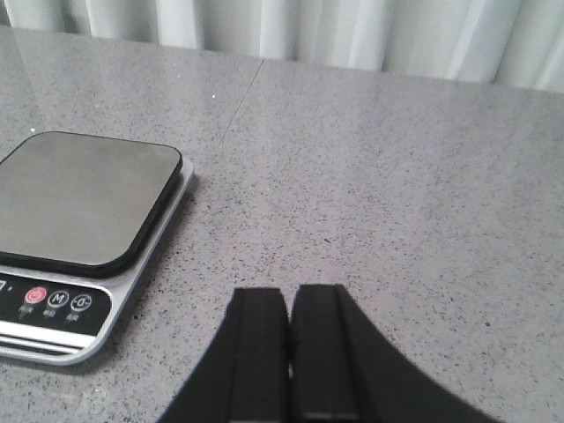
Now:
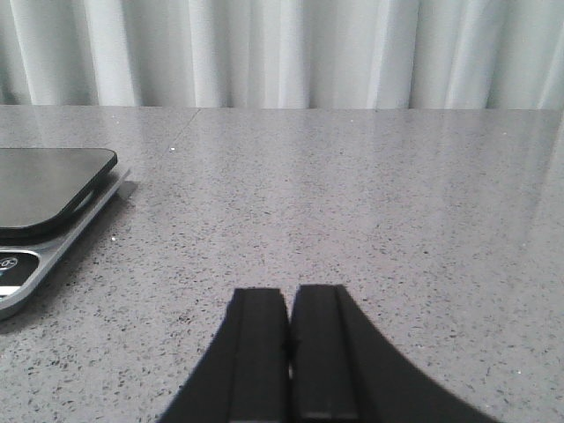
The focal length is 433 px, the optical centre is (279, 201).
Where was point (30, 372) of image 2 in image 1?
out of view
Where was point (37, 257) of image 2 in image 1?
[109, 297]
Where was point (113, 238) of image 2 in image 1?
[176, 257]
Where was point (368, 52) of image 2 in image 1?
[461, 14]
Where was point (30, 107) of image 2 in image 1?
[90, 39]
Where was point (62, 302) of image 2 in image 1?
[131, 341]
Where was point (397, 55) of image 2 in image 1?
[495, 21]
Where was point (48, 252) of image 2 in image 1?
[119, 289]
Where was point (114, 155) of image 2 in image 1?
[179, 159]
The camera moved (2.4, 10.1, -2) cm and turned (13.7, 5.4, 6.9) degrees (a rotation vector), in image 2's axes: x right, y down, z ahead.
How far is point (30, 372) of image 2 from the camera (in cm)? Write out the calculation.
Match in image 1: out of view, so can't triangulate
Estimated depth: about 20.7 cm
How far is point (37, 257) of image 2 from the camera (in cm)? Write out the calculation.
Match in image 1: (109, 297)
Lens distortion: small
With the camera's turn undone = (109, 297) rotated by (-13.7, -5.4, -6.9) degrees = (62, 448)
Parallax in y = 448 - 257 = 191 px
Pixels from centre = 448 - 201 = 247 px
Depth = (focal length * move down - pixels from centre * move ahead) / parallax = (433 * 10.1 - 247 * (-2)) / 191 = (4373.3 - (-494)) / 191 = 4867.3 / 191 = 25.5 cm
